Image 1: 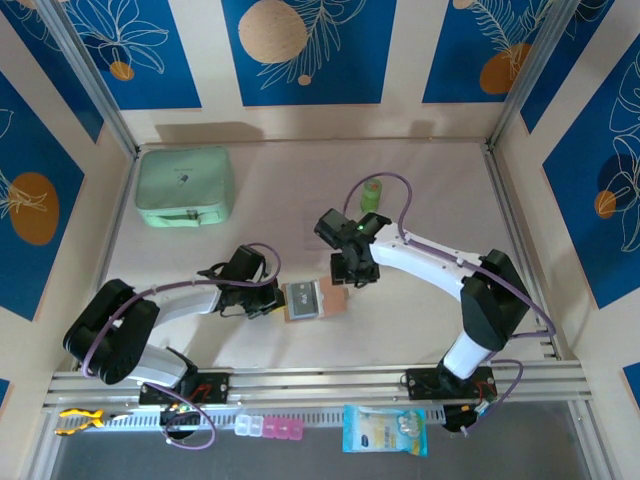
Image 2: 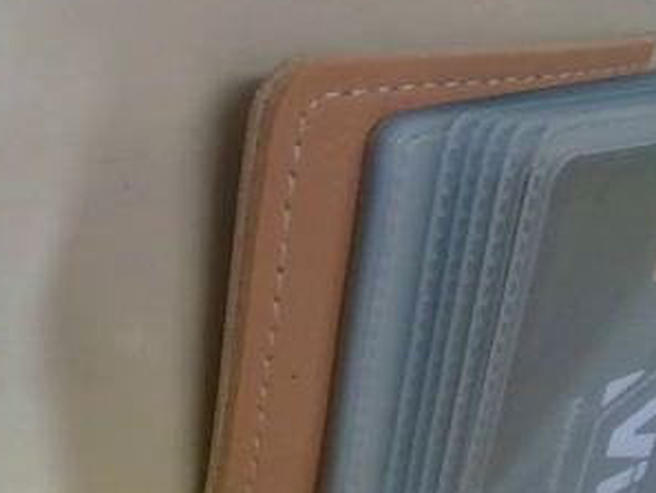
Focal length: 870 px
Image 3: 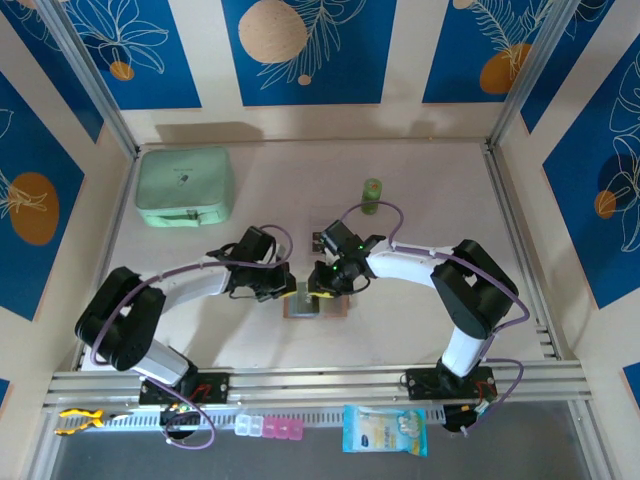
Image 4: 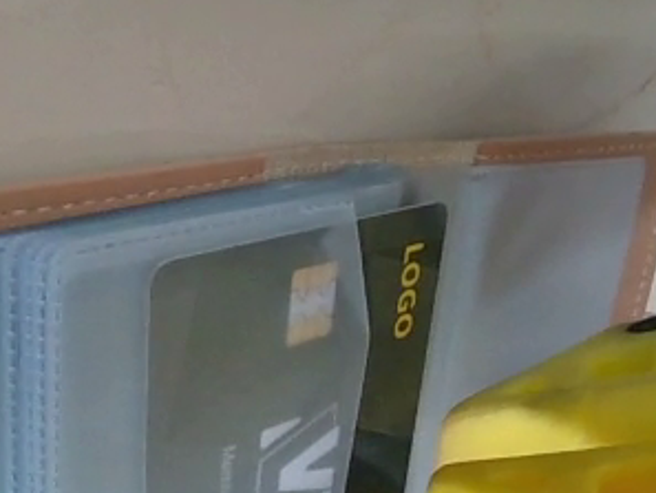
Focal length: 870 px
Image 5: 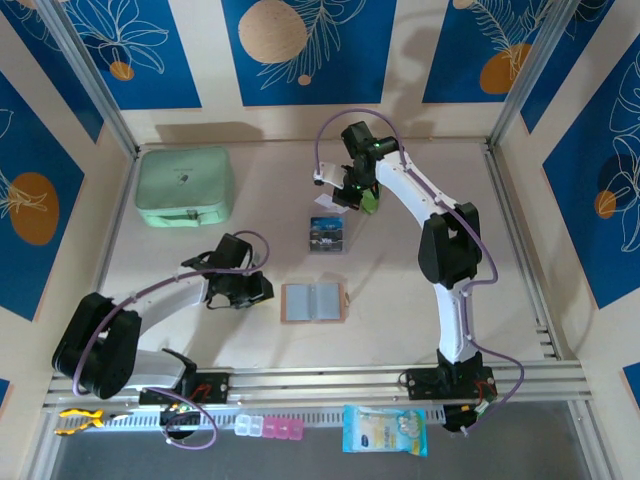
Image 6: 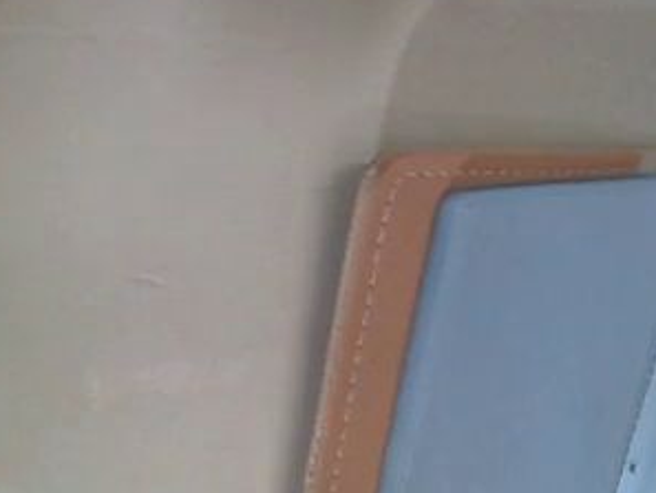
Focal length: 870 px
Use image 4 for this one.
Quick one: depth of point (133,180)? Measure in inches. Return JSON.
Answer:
{"result_in": 4.1}
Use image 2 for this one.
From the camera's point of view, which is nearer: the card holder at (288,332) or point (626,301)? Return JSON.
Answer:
{"result": "card holder at (288,332)"}
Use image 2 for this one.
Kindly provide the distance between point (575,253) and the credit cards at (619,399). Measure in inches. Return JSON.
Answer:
{"result_in": 1.1}
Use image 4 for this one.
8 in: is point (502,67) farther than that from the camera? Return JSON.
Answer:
{"result": false}
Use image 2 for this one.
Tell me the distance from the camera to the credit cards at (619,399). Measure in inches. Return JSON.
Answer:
{"result_in": 4.4}
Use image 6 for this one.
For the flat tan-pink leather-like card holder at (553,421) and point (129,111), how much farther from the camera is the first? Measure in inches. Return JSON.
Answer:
{"result_in": 2.1}
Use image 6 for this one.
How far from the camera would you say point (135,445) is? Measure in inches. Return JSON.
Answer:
{"result_in": 4.3}
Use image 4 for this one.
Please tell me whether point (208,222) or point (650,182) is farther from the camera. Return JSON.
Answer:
{"result": "point (650,182)"}
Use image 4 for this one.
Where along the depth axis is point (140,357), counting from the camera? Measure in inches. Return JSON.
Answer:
{"result_in": 4.0}
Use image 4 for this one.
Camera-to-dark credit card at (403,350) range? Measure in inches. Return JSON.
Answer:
{"result_in": 5.6}
